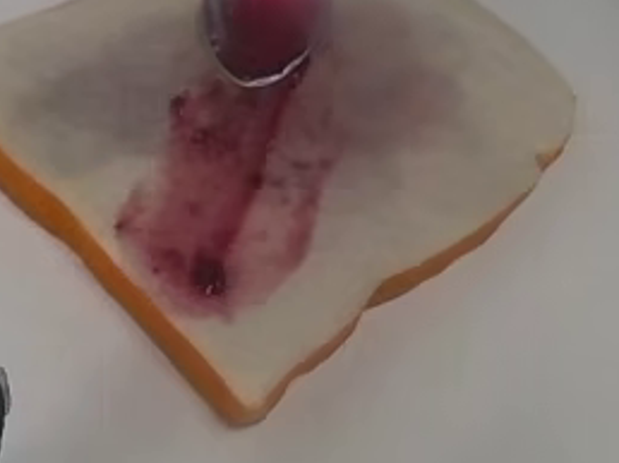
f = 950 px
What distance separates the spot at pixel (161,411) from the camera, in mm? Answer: Depth: 167mm.
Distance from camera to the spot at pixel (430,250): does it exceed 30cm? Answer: No
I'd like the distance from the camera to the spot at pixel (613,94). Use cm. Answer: Roughly 26.3cm.
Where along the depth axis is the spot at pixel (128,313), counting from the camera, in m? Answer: About 0.178m from the camera.
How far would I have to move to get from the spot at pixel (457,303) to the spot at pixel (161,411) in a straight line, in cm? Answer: I get 6.8cm.
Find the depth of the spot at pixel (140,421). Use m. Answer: It's roughly 0.164m from the lens.
